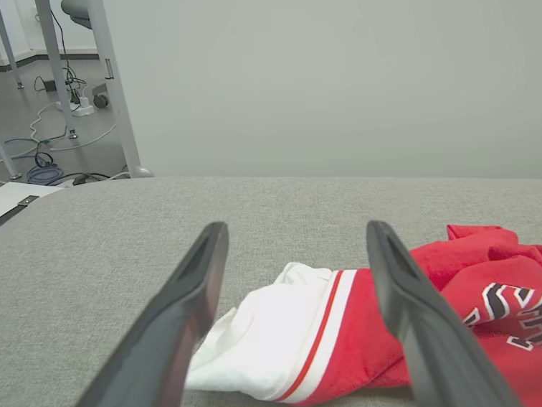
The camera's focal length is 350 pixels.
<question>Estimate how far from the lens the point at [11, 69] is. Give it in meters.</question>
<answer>The depth is 2.225 meters.</answer>
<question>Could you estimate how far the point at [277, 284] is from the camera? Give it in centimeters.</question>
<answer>Depth: 25.0 centimeters.</answer>
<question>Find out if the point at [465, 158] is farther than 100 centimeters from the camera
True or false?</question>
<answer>False.</answer>
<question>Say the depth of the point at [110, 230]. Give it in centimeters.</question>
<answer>Approximately 35.7 centimeters.</answer>
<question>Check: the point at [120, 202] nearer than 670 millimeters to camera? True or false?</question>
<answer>True.</answer>
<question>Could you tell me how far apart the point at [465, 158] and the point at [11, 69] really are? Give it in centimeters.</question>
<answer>About 265.7 centimeters.</answer>
